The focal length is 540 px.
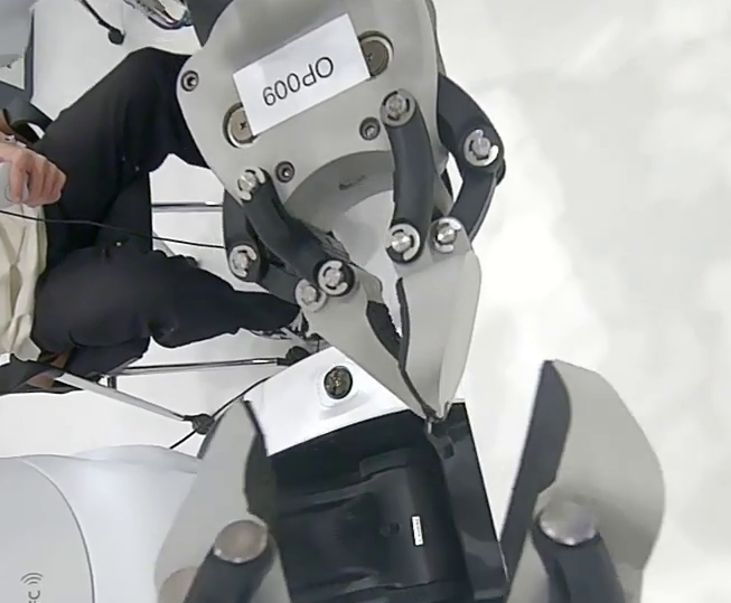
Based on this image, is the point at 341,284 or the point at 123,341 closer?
the point at 341,284

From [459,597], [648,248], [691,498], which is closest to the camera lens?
[691,498]

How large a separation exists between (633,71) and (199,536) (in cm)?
32.9

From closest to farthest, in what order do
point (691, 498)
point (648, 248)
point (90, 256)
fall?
point (691, 498), point (648, 248), point (90, 256)

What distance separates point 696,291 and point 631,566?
0.23m

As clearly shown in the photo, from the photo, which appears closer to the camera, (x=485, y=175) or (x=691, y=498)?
(x=485, y=175)

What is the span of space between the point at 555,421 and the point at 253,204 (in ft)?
0.35

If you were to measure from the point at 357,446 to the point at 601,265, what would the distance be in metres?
0.54

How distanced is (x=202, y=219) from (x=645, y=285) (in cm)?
132.7

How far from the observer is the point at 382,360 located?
0.16 m

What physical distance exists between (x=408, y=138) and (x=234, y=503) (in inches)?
4.08

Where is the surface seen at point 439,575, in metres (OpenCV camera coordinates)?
(0.092, 0.365, 0.655)

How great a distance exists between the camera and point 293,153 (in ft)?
0.51

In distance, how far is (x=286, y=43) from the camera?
0.15m

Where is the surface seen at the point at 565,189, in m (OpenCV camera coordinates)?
(0.119, -0.065, 0.321)

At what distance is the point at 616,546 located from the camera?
0.240 feet

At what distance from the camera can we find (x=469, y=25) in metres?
0.40

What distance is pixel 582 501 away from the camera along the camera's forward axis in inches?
3.00

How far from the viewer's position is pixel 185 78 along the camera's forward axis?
0.531 feet

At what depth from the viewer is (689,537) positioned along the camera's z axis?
0.24 m

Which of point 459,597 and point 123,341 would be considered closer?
point 459,597

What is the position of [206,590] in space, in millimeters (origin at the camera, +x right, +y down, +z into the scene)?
(-24, 42, 74)

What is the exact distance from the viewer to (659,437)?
256 millimetres
